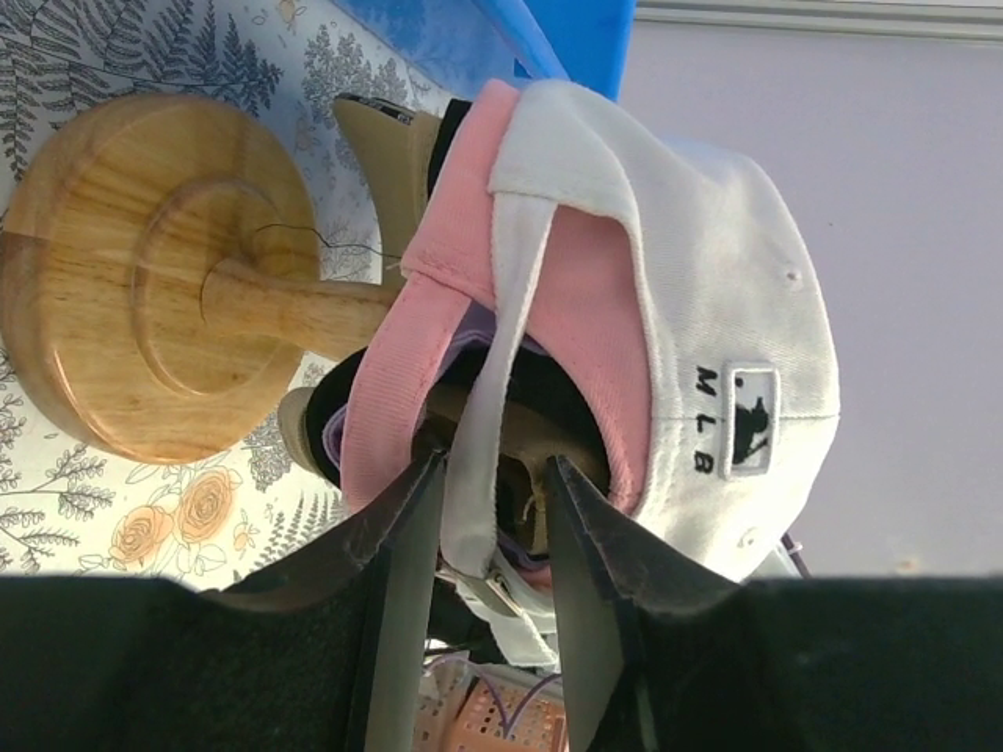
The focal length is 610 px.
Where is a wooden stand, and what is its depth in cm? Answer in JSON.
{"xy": [143, 282], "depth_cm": 22.1}
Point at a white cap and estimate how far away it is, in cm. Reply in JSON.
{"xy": [706, 267], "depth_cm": 15.7}
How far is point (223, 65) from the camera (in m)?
0.266
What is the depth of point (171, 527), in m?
0.295
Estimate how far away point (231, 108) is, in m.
0.250
